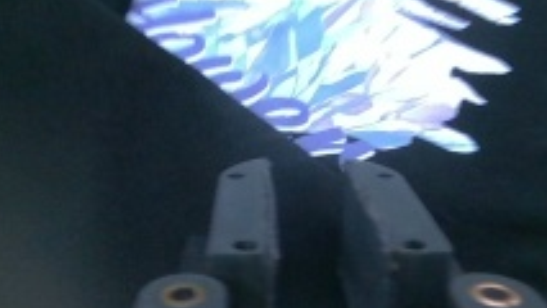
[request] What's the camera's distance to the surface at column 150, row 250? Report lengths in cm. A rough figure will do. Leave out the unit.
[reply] 12
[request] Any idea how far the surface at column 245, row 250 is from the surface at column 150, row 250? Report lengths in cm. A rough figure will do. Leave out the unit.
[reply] 4
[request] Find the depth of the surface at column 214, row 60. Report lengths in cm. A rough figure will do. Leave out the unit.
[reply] 18
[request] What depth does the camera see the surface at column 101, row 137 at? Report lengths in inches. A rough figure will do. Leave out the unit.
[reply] 5
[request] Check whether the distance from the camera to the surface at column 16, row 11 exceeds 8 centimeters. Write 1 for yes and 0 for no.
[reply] 1
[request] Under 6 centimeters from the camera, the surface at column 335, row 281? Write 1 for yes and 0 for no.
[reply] 0
